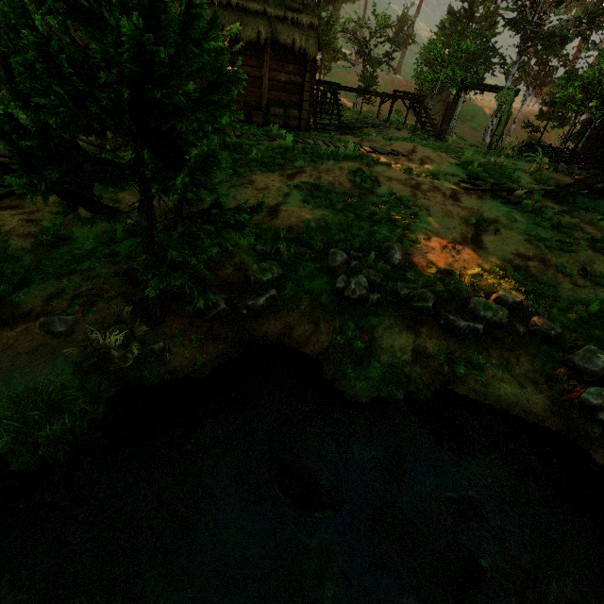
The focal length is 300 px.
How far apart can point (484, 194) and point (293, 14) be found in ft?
38.0

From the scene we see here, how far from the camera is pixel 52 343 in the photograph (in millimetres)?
3182

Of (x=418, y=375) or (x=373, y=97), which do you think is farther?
(x=373, y=97)

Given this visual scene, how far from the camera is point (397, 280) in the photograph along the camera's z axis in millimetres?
4734

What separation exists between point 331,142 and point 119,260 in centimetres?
1081

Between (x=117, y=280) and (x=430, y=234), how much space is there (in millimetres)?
5734

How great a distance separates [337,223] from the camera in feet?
20.0

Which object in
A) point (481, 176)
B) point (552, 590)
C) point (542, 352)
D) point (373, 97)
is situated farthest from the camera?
point (373, 97)

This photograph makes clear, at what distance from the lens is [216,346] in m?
3.71

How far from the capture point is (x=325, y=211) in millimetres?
6504

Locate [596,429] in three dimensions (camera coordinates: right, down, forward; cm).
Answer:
(326, 141, 333)

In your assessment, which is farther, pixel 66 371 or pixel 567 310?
pixel 567 310

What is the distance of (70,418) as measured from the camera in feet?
8.93

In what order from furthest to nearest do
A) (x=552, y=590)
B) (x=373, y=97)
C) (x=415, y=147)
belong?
(x=373, y=97)
(x=415, y=147)
(x=552, y=590)

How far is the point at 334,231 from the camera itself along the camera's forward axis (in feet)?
18.7

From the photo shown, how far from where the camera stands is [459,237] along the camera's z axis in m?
6.32

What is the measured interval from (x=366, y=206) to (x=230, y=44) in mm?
11298

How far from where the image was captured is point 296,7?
1270cm

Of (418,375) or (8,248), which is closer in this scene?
(418,375)

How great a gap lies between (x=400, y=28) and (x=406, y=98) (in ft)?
104

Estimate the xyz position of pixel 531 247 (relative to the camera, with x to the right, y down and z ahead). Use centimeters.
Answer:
(458, -108, 602)

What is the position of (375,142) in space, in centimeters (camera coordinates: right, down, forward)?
(349, -759, 1442)

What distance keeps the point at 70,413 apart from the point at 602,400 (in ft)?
18.2
